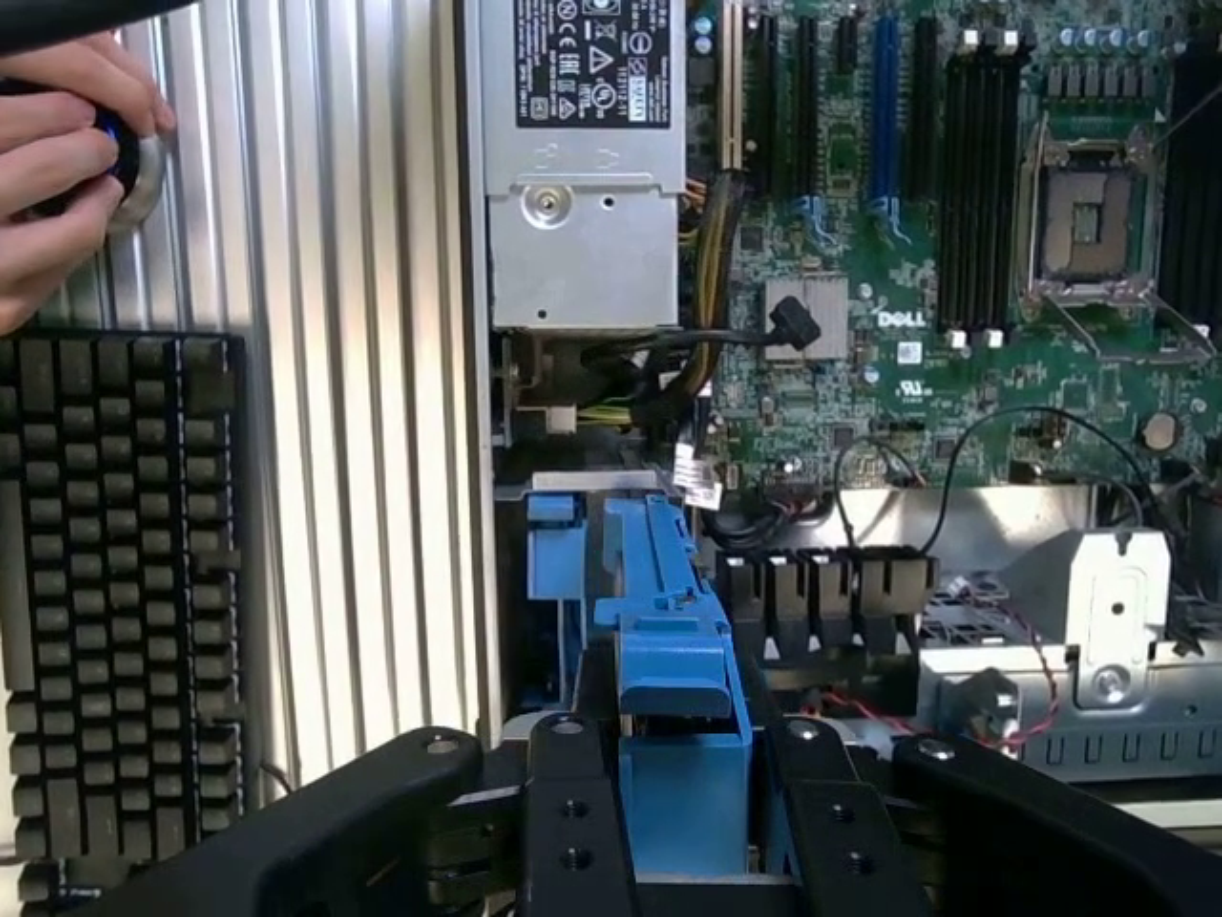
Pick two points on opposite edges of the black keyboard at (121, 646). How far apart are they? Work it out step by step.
True size ≈ 29.1 cm
Opposite edges: (121, 335), (121, 858)
Apparent size = 858 - 335 = 523 px
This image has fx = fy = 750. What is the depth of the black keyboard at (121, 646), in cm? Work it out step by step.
Distance = focal length × true size / apparent size = 750 × 29.1 / 523 = 41.7 cm
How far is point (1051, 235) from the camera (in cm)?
40.5
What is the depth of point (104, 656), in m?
0.404
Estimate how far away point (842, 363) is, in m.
0.412
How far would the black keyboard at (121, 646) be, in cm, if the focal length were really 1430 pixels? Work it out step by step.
Distance = focal length × true size / apparent size = 1430 × 29.1 / 523 = 79.6 cm
